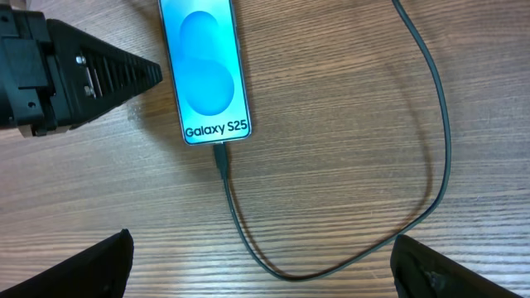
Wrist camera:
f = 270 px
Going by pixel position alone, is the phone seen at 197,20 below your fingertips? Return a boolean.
False.
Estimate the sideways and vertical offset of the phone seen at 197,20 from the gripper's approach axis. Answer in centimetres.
Left: 6.1 centimeters, up: 7.6 centimeters.
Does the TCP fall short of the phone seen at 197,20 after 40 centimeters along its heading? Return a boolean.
False
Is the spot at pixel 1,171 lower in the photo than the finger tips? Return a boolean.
False.
